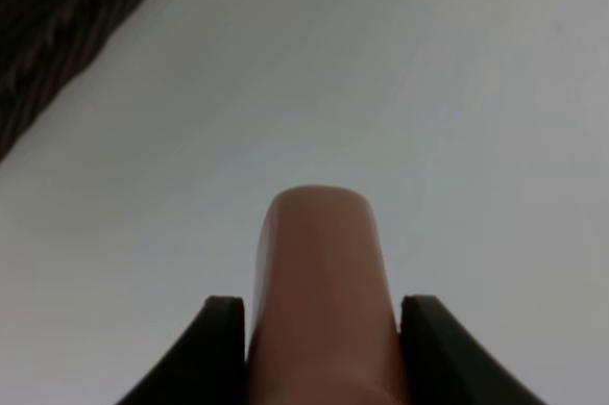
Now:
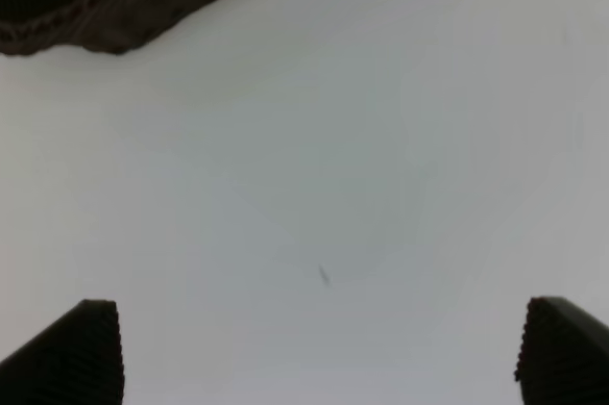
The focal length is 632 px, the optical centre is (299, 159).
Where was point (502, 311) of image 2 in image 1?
[524, 347]
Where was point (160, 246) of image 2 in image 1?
[106, 360]
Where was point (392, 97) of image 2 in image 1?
[350, 120]
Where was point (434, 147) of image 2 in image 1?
[415, 175]
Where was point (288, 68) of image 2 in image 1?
[203, 108]
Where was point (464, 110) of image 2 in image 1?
[446, 121]
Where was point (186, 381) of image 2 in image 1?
out of view
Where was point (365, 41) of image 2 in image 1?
[298, 50]
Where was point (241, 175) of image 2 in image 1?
[181, 258]
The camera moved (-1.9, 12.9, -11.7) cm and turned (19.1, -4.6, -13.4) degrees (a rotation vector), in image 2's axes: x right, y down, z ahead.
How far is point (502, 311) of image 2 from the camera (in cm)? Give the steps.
In image 1: (524, 347)
Lens distortion: small
Corrected for the turn = (524, 347) rotated by (-19.1, 4.6, 13.4) degrees = (544, 693)
Shift in y = 693 − 311 = 382 px
Pixels from centre = 693 − 159 = 534 px
Depth = (focal length × move down − pixels from centre × move ahead) / shift = (632 × 12.9 − 534 × (-11.7)) / 382 = (8152.8 − (-6247.8)) / 382 = 14400.6 / 382 = 37.7 cm
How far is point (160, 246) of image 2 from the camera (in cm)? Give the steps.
In image 1: (106, 360)
Lens distortion: small
Corrected for the turn = (106, 360) rotated by (-19.1, 4.6, 13.4) degrees = (59, 562)
Shift in y = 562 − 246 = 316 px
Pixels from centre = 562 − 159 = 403 px
Depth = (focal length × move down − pixels from centre × move ahead) / shift = (632 × 12.9 − 403 × (-11.7)) / 316 = (8152.8 − (-4715.1)) / 316 = 12867.9 / 316 = 40.7 cm
